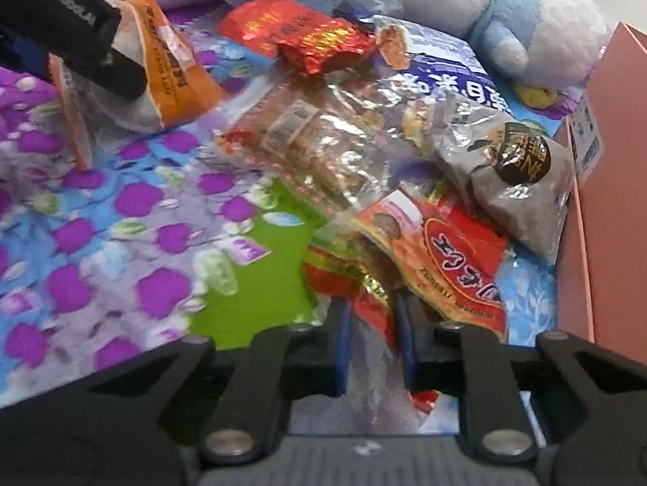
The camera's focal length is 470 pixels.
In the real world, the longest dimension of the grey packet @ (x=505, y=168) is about 93mm.
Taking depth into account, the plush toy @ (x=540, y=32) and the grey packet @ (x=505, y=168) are 178mm apart.
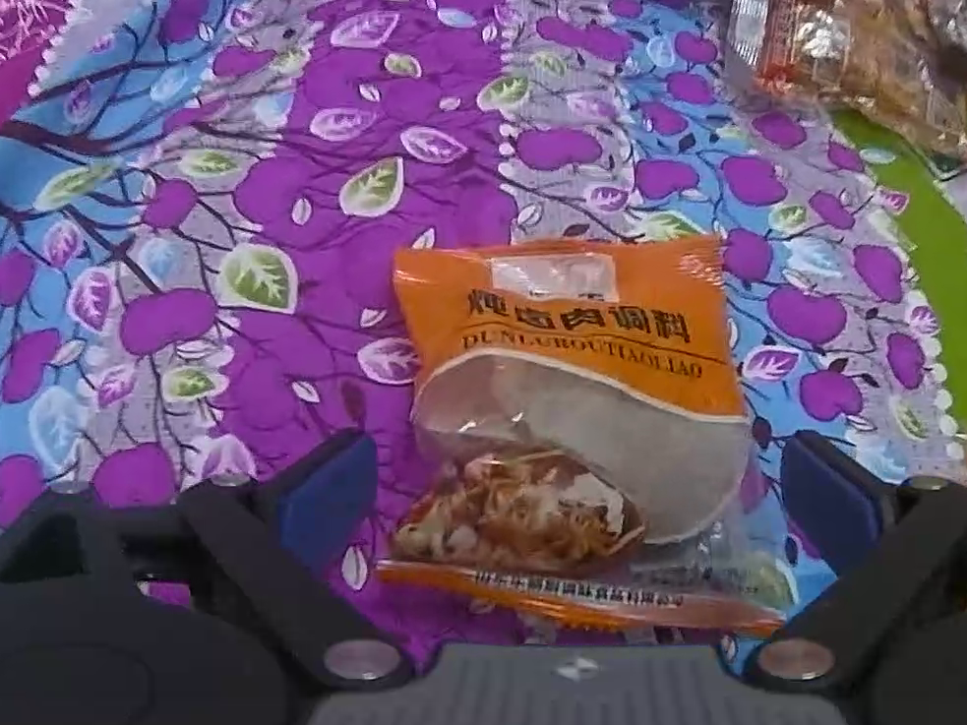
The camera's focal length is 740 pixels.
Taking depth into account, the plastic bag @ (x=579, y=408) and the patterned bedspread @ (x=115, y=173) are 167mm apart.
